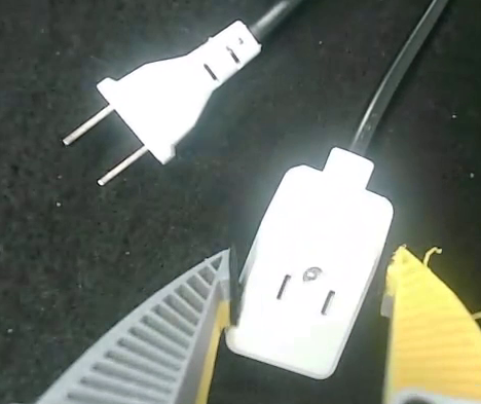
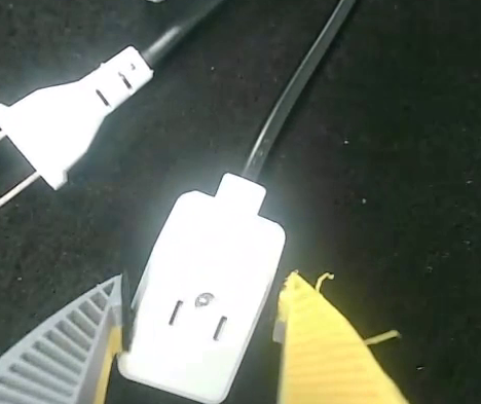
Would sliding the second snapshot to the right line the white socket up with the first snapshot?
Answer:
yes
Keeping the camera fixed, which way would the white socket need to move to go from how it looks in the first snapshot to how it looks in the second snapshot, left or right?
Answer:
left
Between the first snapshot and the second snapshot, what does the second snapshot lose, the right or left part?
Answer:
left
